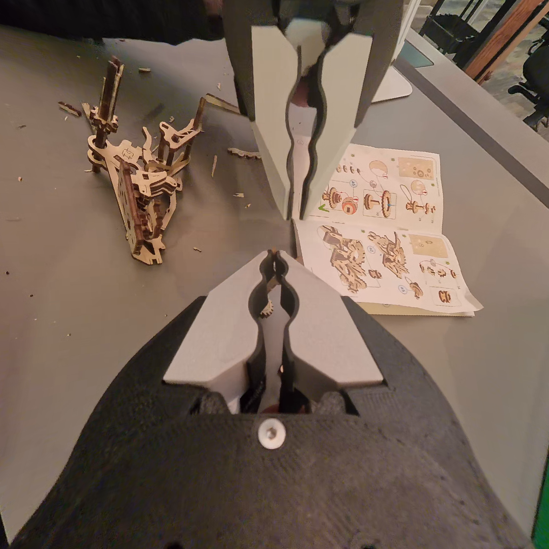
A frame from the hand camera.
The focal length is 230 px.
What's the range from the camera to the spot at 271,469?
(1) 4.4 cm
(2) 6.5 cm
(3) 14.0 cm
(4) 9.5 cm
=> (1) 4.4 cm
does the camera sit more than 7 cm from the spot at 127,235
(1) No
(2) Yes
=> (2) Yes
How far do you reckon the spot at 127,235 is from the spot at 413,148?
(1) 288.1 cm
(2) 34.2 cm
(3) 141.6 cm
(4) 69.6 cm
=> (2) 34.2 cm
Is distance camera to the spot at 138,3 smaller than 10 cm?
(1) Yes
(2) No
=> (2) No
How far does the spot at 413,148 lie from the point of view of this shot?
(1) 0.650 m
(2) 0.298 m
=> (2) 0.298 m
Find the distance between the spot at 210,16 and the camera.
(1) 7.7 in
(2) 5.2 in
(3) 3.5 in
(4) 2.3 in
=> (1) 7.7 in
